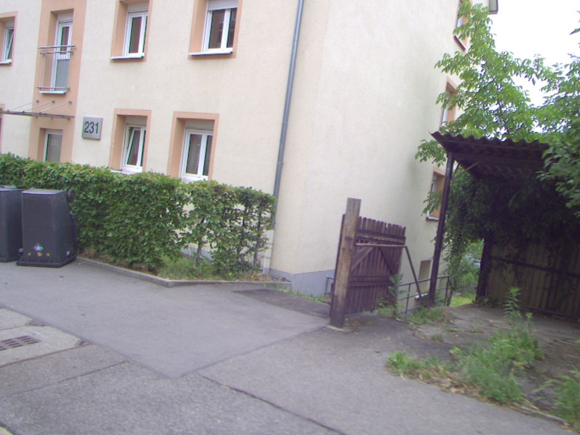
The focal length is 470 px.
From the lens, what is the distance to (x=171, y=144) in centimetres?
1044

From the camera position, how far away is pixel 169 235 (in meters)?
6.50

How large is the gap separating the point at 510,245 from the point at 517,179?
2331mm

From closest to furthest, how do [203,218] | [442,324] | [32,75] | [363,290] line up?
[363,290] < [442,324] < [203,218] < [32,75]

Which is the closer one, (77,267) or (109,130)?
(77,267)

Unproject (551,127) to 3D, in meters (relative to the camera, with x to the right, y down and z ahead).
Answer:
(2.72, -0.90, 4.64)

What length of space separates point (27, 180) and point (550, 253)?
33.6 ft

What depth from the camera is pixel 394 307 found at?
19.8 feet

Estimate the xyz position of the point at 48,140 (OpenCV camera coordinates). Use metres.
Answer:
(-6.60, -2.04, 13.59)

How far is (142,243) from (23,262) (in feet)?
5.61

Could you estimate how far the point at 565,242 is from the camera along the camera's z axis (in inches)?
375

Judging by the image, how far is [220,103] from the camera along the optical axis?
9.61m

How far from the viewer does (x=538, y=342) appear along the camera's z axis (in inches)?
218

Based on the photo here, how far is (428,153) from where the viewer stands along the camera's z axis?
11.5 m

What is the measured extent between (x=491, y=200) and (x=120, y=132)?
8687 millimetres

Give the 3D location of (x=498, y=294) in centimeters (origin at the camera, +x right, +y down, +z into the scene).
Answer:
(483, 171, 1040)

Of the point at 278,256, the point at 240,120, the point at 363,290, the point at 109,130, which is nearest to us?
the point at 363,290

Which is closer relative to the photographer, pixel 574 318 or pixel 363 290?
pixel 363 290

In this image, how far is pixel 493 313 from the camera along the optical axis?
27.6 ft

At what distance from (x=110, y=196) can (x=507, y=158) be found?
5836 mm

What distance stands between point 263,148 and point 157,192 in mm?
2936

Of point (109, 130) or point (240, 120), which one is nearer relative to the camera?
point (240, 120)

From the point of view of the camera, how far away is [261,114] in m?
9.04
